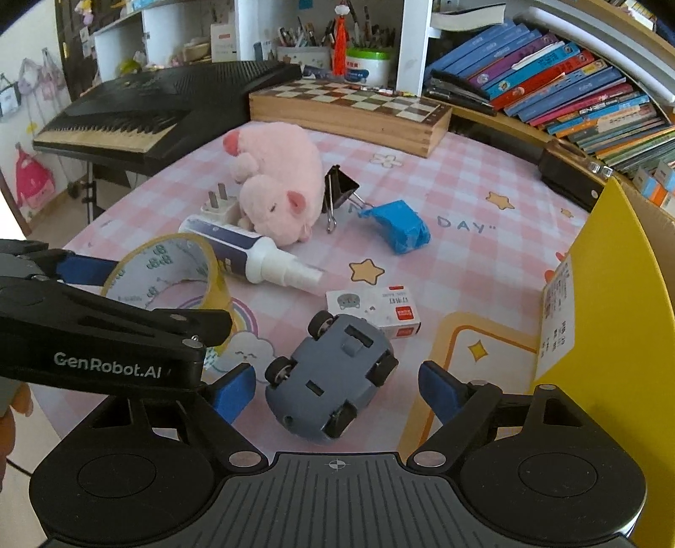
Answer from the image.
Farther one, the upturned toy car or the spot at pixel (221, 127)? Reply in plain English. The spot at pixel (221, 127) is more distant.
